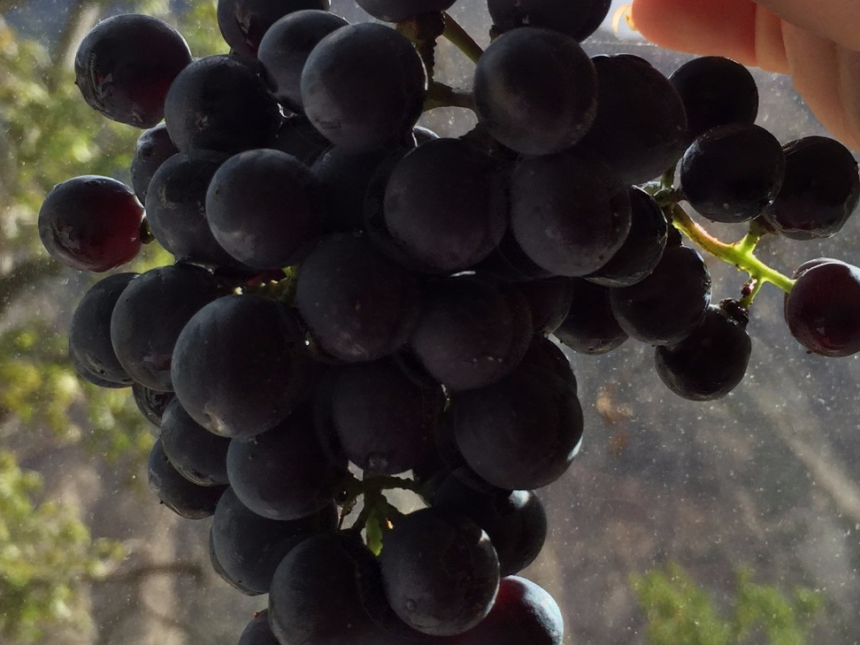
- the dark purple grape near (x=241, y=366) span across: 0.019 m
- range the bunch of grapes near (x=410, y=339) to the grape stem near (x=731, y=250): 0.071 m
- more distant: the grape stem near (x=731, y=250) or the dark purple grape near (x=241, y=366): The grape stem
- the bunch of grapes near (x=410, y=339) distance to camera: 0.210 m
